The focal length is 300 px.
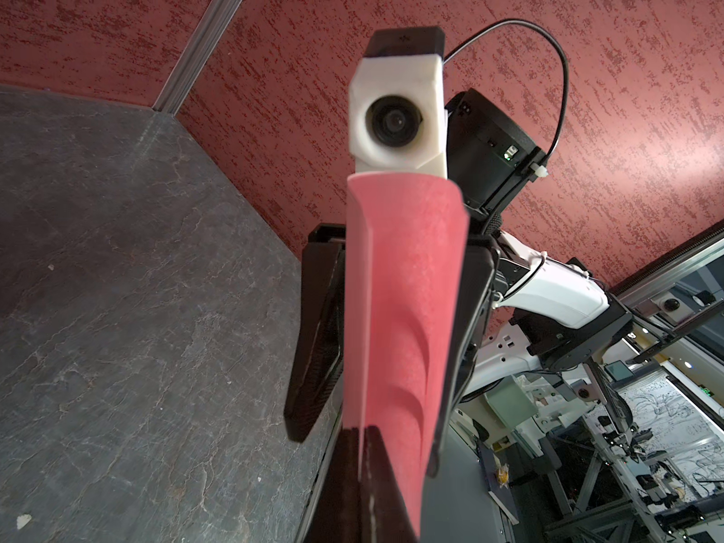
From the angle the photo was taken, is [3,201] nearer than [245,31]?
Yes

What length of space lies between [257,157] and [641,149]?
0.83m

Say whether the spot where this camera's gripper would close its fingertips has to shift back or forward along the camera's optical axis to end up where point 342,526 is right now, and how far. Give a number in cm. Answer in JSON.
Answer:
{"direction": "back", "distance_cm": 3.5}

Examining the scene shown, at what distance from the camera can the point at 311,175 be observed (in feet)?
2.45

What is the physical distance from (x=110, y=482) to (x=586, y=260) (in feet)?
2.88

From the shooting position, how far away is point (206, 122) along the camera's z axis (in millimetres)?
754

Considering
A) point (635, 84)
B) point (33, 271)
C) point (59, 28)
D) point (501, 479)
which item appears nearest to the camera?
point (33, 271)

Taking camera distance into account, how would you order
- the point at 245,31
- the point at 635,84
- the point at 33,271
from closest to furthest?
1. the point at 33,271
2. the point at 635,84
3. the point at 245,31

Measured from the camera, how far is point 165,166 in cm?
61.0

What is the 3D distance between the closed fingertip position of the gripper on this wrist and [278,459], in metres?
0.40

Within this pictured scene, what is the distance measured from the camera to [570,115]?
0.61 meters

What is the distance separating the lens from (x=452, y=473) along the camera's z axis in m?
0.74

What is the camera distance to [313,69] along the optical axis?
67.0 cm

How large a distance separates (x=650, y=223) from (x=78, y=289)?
39.38 inches

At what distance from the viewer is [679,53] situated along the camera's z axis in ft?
1.81

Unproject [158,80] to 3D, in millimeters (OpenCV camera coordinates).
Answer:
(-464, -407, 683)

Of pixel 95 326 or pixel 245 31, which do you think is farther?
pixel 245 31

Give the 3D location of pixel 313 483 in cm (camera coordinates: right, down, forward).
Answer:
(-7.1, 29.1, 44.9)

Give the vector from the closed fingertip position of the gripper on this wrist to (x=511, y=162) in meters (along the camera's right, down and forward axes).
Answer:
(0.100, -0.118, 0.107)

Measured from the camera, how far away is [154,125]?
0.66 metres

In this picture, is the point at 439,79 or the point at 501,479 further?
the point at 501,479

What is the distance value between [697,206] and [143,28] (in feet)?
3.75

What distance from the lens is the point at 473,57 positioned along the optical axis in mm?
610

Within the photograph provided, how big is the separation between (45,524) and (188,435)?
0.13 meters

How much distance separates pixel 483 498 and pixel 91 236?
968mm

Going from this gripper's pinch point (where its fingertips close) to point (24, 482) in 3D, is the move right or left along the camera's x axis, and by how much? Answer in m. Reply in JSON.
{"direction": "left", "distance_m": 0.279}

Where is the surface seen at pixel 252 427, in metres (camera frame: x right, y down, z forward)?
(-0.155, 0.206, 0.429)
